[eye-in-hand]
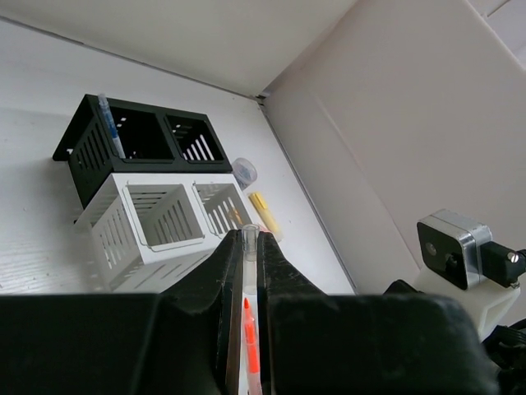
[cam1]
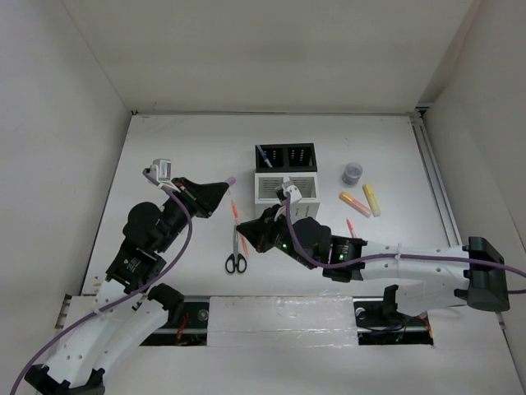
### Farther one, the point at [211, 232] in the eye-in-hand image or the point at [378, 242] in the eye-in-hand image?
point at [378, 242] in the eye-in-hand image

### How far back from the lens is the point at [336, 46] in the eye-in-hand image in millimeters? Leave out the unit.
891

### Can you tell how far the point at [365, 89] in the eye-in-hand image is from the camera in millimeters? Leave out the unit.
850

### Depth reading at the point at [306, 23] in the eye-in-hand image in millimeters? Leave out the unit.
799

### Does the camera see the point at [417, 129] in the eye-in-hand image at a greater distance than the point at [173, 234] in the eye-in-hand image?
yep

